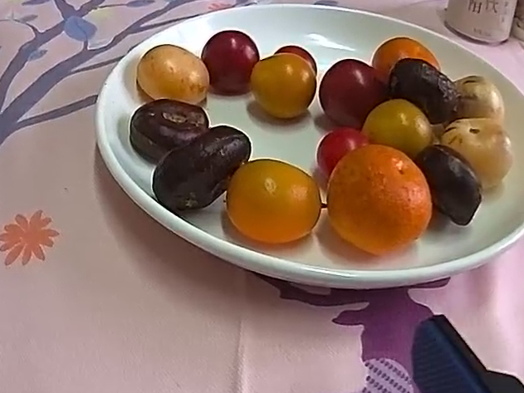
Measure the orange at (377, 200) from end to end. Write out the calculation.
Actual size: about 4.5 cm
Edge pixels: (353, 151), (400, 247)
Size in the image = sqrt((400 - 353)^2 + (247 - 151)^2) = 107 px
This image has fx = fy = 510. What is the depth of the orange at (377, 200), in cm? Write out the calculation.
Depth = focal length * actual size / size in the image = 510 * 4.5 / 107 = 21.4 cm
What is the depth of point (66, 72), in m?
0.356
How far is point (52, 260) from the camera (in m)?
0.232
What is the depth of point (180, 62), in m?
0.295
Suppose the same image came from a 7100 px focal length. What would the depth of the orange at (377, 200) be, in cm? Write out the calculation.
Depth = focal length * actual size / size in the image = 7100 * 4.5 / 107 = 298.6 cm
